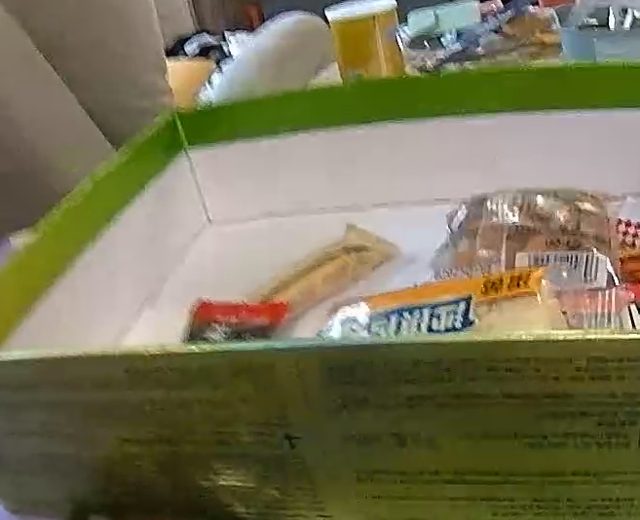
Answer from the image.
the spot at (307, 433) camera range: 17.2 cm
far object the small red-and-black sachet at (237, 318) vs the yellow-and-blue wrapped bar at (441, 312): The small red-and-black sachet
measured depth of the tan stick-shaped packet at (334, 268): 30.6 cm
deeper object, the spot at (207, 138) vs the spot at (96, 343): The spot at (207, 138)
the spot at (383, 427) range from camera: 16.4 cm
